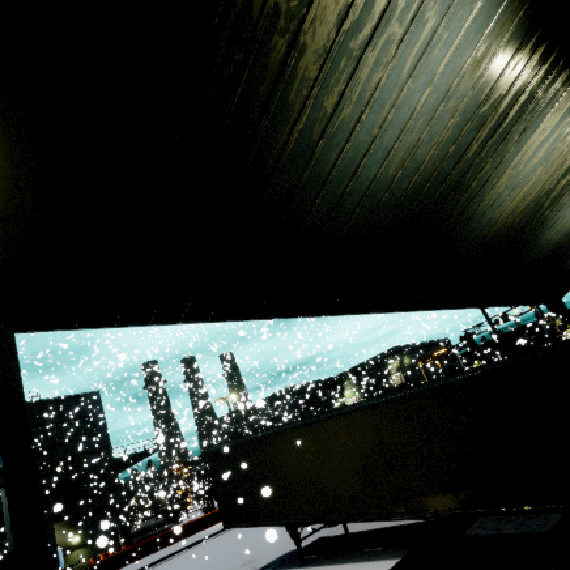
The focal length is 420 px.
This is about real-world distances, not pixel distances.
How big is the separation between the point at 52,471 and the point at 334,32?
132 feet

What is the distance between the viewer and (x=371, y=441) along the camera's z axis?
1025cm

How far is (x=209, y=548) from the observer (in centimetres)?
2326

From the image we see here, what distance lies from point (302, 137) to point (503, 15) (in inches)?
129

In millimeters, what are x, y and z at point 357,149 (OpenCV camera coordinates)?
(952, -1788, 5811)

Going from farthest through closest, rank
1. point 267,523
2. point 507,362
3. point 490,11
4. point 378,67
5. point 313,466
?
point 267,523, point 313,466, point 507,362, point 490,11, point 378,67

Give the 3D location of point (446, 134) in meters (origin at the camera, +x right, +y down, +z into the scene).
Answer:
(2.47, -2.30, 6.80)

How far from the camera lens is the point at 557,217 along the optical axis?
498 inches

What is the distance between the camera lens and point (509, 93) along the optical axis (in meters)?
7.12

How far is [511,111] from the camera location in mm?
7520

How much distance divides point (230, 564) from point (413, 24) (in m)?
19.5

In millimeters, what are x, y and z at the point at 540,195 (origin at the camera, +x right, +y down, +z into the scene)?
(6196, -2134, 10753)

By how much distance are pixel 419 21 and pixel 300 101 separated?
1.71 meters

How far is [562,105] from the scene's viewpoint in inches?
333

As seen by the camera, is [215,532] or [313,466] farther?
[215,532]

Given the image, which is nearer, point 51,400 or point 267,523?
point 267,523

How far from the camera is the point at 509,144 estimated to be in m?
8.19

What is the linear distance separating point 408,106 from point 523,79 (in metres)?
2.60

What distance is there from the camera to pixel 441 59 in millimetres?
5702

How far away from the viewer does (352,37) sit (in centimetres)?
468

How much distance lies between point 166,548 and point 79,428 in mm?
14722

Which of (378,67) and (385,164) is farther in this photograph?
(385,164)

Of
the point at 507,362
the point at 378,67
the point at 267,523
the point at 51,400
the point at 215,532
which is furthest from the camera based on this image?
the point at 51,400
